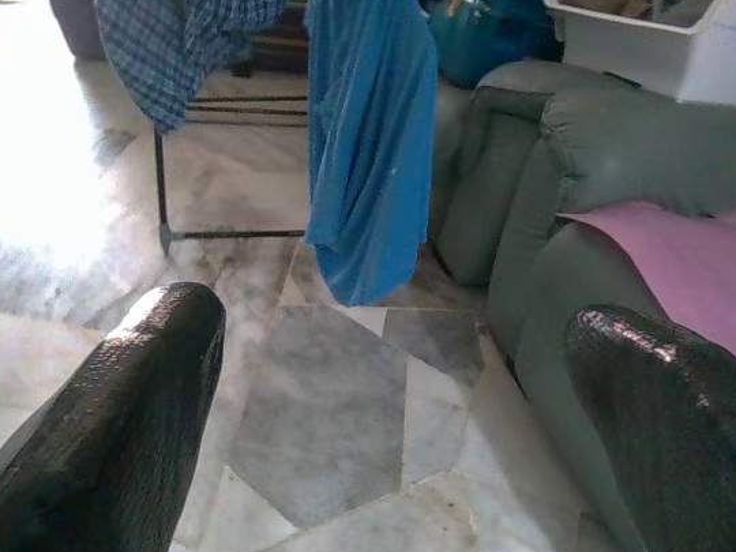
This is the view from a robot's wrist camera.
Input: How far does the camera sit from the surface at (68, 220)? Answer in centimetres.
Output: roughly 128.4 centimetres
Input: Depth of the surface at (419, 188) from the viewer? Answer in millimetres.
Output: roughly 821 millimetres
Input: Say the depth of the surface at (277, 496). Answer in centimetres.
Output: roughly 86.5 centimetres
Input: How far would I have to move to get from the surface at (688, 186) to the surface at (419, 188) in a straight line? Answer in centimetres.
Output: roughly 47.0 centimetres
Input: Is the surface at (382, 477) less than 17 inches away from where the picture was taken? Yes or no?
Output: no
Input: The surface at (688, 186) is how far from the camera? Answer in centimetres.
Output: roughly 92.7 centimetres
